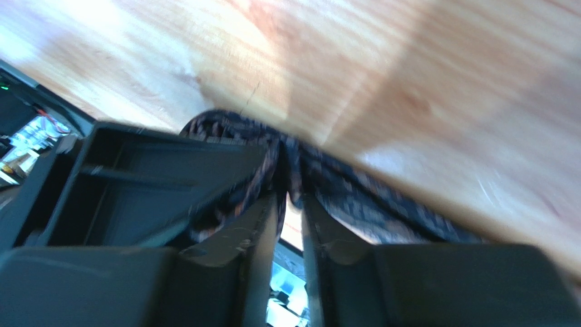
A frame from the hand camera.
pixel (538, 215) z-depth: 9 centimetres.
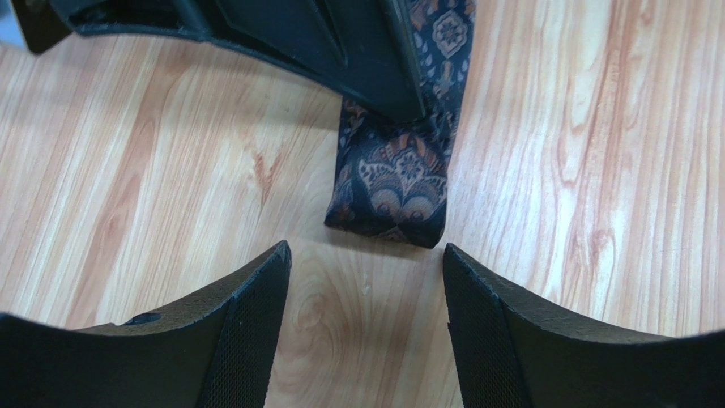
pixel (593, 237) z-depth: 15 centimetres.
